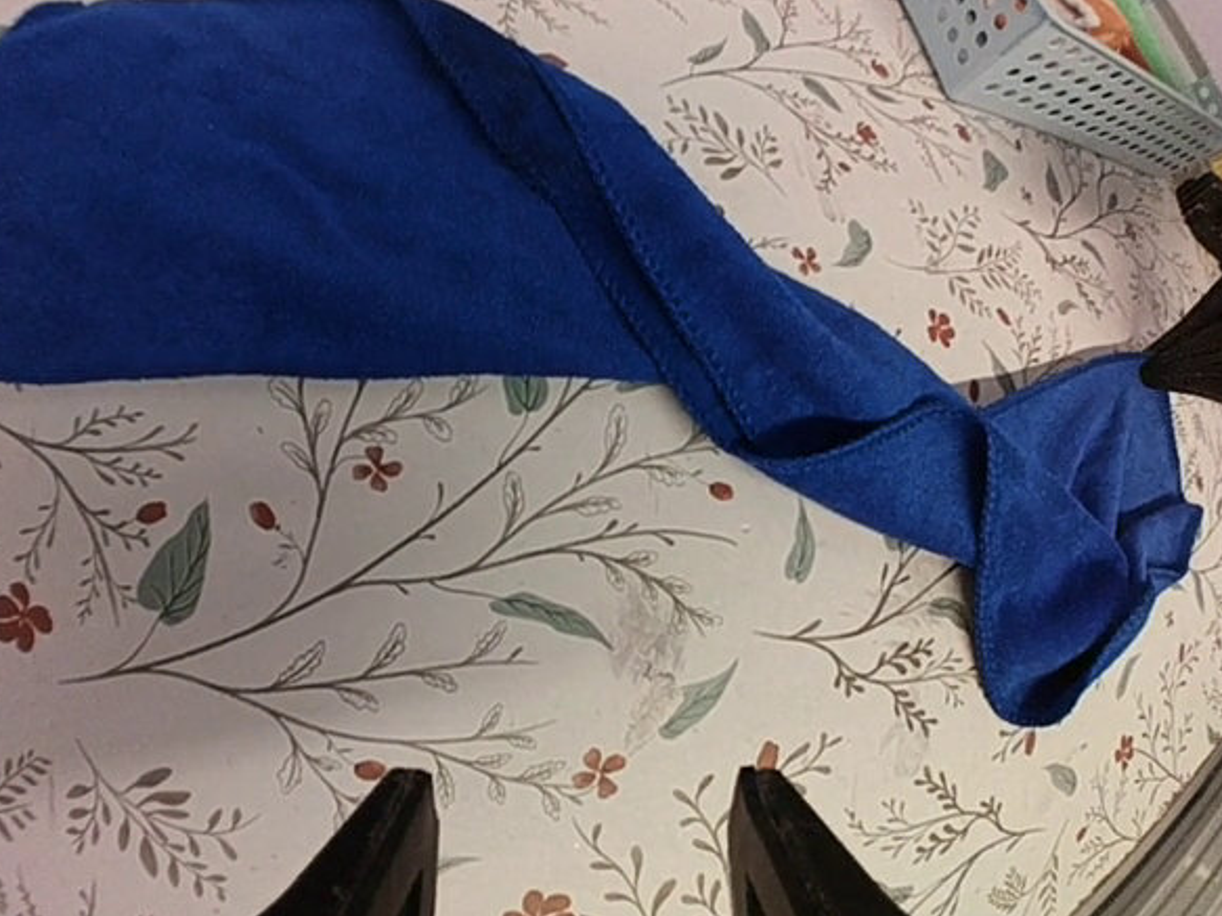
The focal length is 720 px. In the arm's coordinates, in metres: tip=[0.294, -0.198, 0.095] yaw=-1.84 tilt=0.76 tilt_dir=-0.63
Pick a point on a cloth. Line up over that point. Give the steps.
Cloth: at (401, 198)
Where the gripper would land: (476, 721)
Error right in the image ≈ -0.029 m
Error up in the image ≈ 0.147 m
Image right, in the arm's axes = (cos(yaw), sin(yaw)) = (cos(-1.84), sin(-1.84)) = (-0.266, -0.964)
Image up, in the arm's axes = (-sin(yaw), cos(yaw)) = (0.964, -0.266)
Move = error right × image right + error up × image up = -0.029 × (-0.266, -0.964) + 0.147 × (0.964, -0.266) = (0.149, -0.011) m
Target = tip + move = (0.294, -0.198) + (0.149, -0.011) = (0.443, -0.209) m
Distance to move = √(0.149² + (-0.011)²) = 0.149 m
Lined up to begin with (within 0.02 m)? 0.149 ≥ 0.02, so no
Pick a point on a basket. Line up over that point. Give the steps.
Basket: at (1005, 53)
Where the gripper would land: (476, 721)
Error right in the image ≈ 0.222 m
Error up in the image ≈ 0.270 m
Image right, in the arm's axes = (cos(yaw), sin(yaw)) = (cos(-1.84), sin(-1.84)) = (-0.266, -0.964)
Image up, in the arm's axes = (-sin(yaw), cos(yaw)) = (0.964, -0.266)
Move = error right × image right + error up × image up = 0.222 × (-0.266, -0.964) + 0.270 × (0.964, -0.266) = (0.201, -0.286) m
Target = tip + move = (0.294, -0.198) + (0.201, -0.286) = (0.495, -0.484) m
Distance to move = √(0.201² + (-0.286)²) = 0.350 m
Lined up to begin with (within 0.02 m)? 0.350 ≥ 0.02, so no
